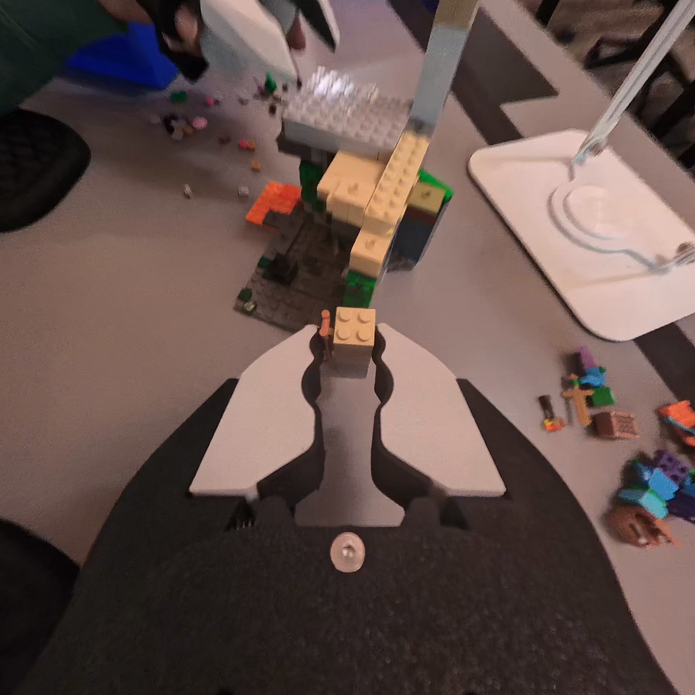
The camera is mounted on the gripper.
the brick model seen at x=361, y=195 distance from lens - 5.7 inches
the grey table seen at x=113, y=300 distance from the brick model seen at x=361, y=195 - 7.8 inches
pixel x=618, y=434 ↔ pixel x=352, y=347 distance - 7.6 inches
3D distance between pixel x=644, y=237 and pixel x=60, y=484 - 19.0 inches
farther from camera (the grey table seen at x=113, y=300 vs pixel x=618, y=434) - The grey table seen at x=113, y=300
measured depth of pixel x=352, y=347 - 4.6 inches
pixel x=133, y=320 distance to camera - 8.3 inches
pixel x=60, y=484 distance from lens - 6.7 inches
